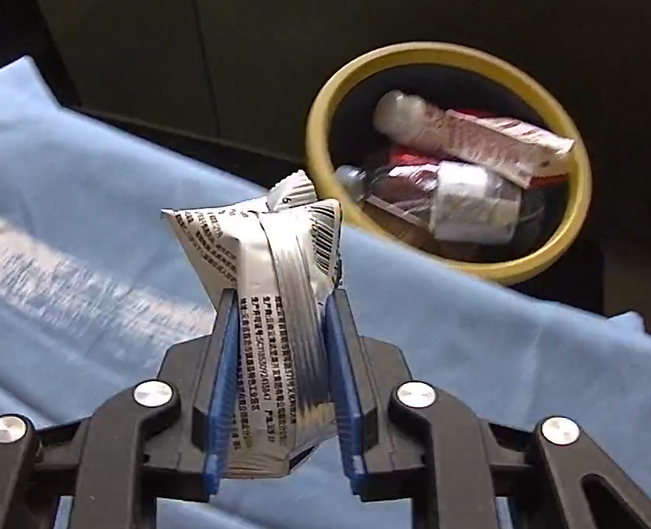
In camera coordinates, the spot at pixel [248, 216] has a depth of twelve centimetres.
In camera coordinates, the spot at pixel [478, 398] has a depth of twenty-two centimetres.
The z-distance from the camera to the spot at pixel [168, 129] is one hundred six centimetres.
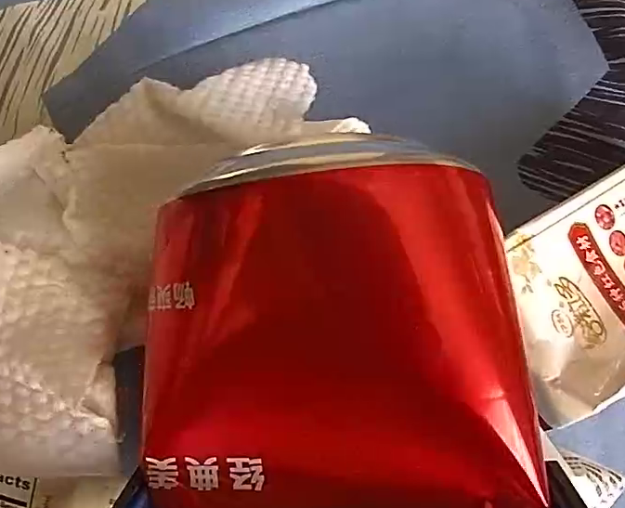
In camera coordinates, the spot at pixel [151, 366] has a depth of ten centimetres.
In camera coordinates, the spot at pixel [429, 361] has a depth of nine centimetres.
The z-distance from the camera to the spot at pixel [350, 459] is eight centimetres.
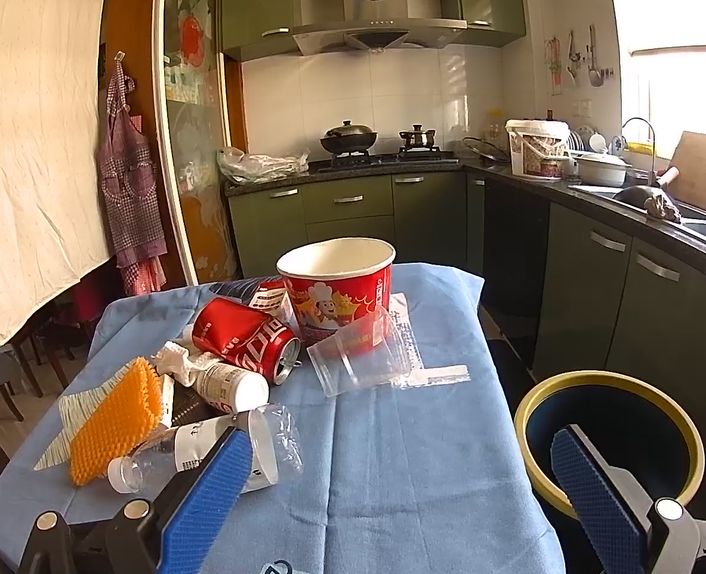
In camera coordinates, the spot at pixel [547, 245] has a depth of one hundred seven centimetres.
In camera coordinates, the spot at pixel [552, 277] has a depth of one hundred six centimetres.
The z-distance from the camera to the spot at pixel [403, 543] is twenty centimetres.
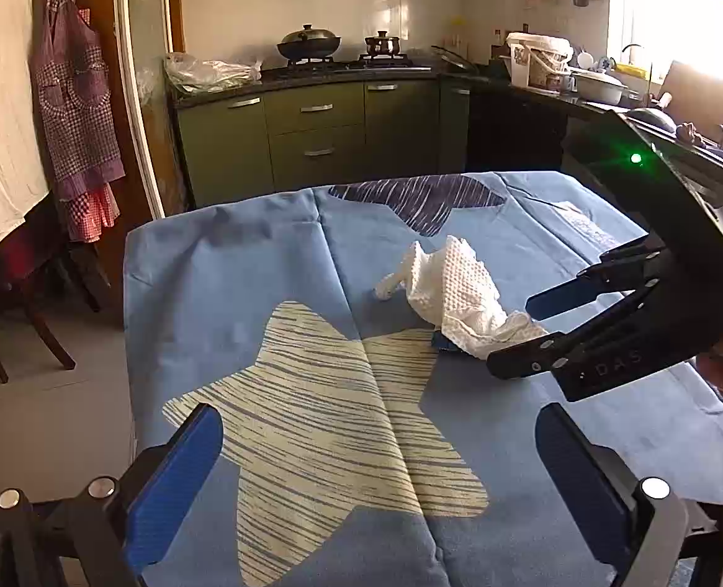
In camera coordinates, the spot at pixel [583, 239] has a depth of forty-one centimetres.
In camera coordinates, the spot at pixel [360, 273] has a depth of thirty-seven centimetres.
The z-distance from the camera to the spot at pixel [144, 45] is one hundred two centimetres.
